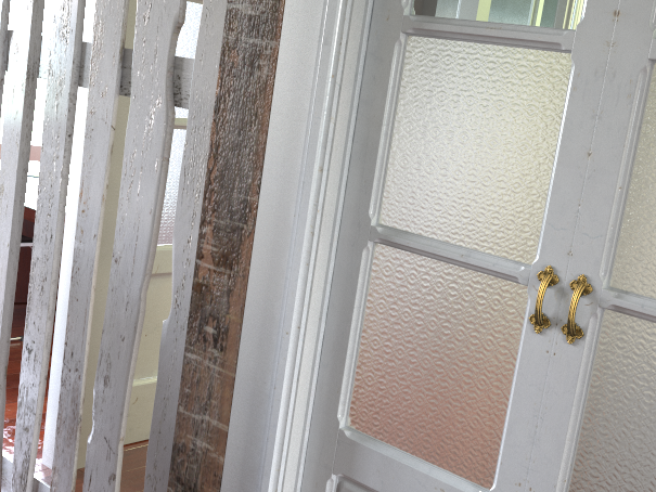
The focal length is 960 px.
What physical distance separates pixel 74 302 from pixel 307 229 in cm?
94

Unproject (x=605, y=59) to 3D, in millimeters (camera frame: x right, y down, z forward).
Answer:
(458, -308, 1571)

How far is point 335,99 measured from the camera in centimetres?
190

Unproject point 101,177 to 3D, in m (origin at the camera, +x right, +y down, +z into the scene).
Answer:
(-0.59, -0.18, 2.50)

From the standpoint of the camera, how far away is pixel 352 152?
194 centimetres

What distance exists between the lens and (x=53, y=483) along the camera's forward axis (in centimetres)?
271

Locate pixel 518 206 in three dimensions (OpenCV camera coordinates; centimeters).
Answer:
(34, -7, 171)

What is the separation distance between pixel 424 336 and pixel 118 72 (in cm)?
111

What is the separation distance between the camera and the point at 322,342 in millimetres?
2015

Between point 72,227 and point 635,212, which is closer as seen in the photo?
point 635,212

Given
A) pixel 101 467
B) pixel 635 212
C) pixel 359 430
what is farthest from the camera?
pixel 101 467

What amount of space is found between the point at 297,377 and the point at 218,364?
25 centimetres

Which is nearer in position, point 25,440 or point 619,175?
point 619,175

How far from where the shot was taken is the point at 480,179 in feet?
5.77

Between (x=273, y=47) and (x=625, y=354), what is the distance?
96 centimetres

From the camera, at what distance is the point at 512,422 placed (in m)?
1.71

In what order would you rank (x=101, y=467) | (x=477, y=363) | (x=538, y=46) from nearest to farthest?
(x=538, y=46) < (x=477, y=363) < (x=101, y=467)

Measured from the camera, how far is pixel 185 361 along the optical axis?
224 centimetres

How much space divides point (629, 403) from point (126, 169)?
1.40 m

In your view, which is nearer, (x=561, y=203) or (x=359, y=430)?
(x=561, y=203)

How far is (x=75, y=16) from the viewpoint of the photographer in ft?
8.39

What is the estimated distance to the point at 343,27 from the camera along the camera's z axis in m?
1.87

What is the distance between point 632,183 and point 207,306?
102cm
